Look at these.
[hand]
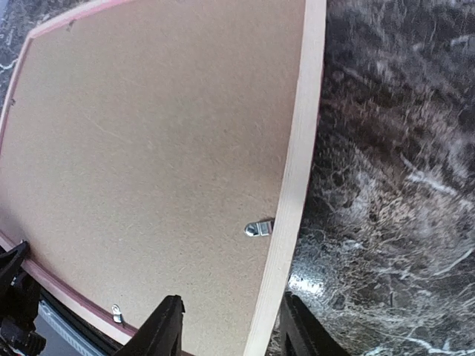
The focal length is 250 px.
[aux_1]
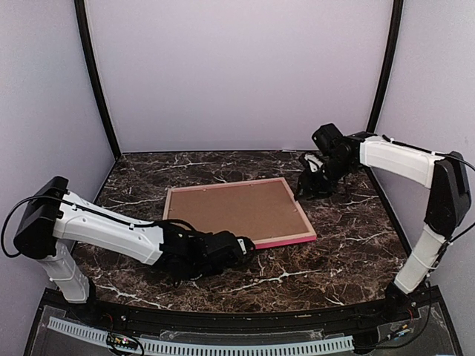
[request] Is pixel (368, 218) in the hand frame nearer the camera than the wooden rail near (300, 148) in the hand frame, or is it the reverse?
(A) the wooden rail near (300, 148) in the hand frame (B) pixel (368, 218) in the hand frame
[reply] A
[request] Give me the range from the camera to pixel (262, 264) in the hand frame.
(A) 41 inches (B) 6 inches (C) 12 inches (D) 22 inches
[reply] B
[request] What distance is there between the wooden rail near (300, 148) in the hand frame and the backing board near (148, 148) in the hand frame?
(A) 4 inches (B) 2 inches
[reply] A
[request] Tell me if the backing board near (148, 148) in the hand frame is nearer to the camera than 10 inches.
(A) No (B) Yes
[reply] B
